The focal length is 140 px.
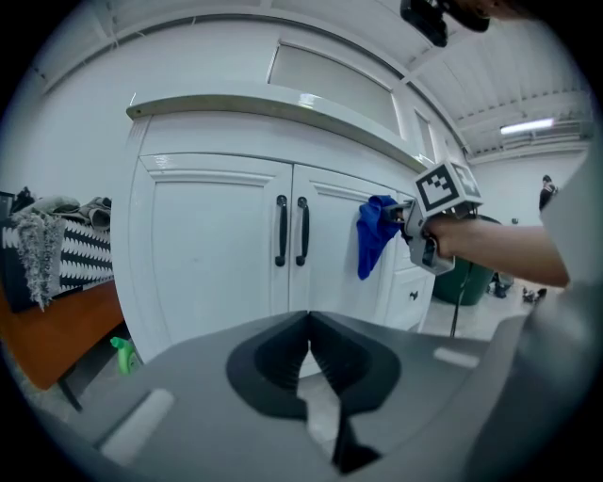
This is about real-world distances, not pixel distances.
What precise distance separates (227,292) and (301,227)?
0.171 m

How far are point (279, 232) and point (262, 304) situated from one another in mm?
135

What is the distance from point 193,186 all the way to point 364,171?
0.342 metres

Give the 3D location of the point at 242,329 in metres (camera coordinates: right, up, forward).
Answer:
(-0.035, -0.051, 0.071)

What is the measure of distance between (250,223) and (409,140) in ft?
2.337

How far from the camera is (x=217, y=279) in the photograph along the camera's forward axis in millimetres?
210

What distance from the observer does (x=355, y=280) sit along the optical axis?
0.309 metres

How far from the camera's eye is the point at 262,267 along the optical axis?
0.772 feet

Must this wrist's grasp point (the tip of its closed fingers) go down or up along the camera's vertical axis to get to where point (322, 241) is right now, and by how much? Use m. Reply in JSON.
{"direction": "up", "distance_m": 0.051}

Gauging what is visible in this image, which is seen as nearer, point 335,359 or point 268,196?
point 335,359

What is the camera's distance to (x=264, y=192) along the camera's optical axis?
22.8 cm

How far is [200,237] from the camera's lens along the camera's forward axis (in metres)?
0.197

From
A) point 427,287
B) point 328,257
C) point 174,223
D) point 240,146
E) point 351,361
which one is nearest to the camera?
point 351,361

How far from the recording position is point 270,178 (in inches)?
9.04

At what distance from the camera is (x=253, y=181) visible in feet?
0.724

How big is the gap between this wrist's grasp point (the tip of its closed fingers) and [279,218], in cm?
16.5

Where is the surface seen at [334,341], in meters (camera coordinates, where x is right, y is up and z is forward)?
(0.018, -0.062, 0.075)

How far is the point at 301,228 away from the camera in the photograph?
23.6 cm

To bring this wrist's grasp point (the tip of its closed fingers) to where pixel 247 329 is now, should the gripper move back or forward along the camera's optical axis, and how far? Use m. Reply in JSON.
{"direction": "back", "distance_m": 0.040}

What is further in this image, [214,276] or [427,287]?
[427,287]

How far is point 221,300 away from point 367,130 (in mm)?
445

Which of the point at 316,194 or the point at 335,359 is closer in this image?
the point at 335,359

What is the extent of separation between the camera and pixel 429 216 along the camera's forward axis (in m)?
0.153

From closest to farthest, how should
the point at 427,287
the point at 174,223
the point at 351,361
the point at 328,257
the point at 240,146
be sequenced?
the point at 351,361 → the point at 174,223 → the point at 240,146 → the point at 328,257 → the point at 427,287

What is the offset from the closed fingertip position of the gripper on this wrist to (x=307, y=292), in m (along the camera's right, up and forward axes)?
(0.000, -0.048, 0.156)

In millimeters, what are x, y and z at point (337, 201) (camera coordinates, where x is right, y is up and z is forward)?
(69, 78, 279)

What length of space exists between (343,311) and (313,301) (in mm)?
88
